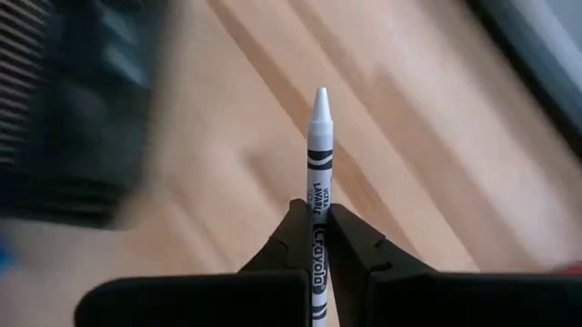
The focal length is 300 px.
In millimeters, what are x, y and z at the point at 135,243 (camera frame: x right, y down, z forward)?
(-103, 52, 187)

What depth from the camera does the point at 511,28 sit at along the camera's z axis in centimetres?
19.2

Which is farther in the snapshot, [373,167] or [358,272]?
[373,167]

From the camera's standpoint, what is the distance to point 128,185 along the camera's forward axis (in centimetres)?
18.8

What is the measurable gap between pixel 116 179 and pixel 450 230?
0.221 m

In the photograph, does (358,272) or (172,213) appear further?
(172,213)

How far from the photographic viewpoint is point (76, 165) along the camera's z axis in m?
0.187

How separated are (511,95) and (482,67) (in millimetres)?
28

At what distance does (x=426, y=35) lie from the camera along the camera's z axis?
0.201m

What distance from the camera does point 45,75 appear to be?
0.612 ft

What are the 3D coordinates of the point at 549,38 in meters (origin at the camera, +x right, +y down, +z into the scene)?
(0.166, -0.082, 0.192)

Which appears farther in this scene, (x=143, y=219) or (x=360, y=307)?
(x=143, y=219)

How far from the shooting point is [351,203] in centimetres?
19.4

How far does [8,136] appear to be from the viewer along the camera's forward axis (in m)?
0.176

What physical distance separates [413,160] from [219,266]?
0.145 metres

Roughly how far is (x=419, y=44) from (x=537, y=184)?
126mm

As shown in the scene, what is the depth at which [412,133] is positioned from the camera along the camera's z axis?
0.198 meters

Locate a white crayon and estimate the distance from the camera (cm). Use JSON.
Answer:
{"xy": [316, 173], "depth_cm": 9.5}
